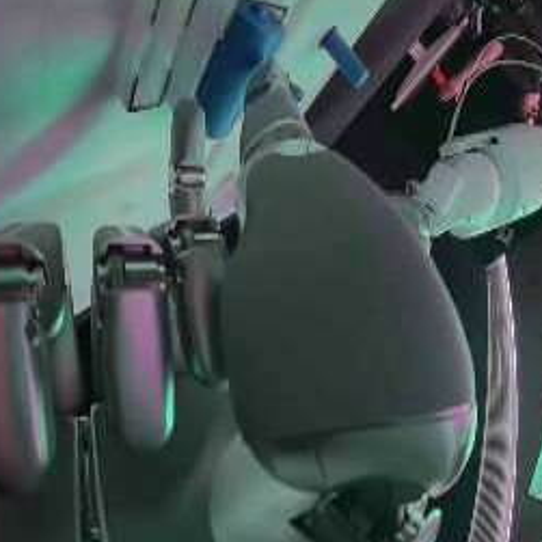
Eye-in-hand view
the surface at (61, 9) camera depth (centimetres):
6.1
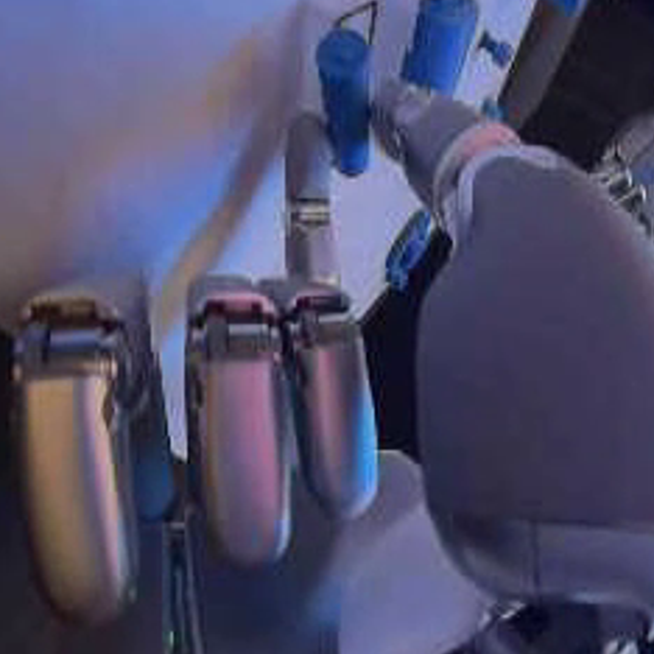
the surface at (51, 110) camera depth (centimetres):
6.5
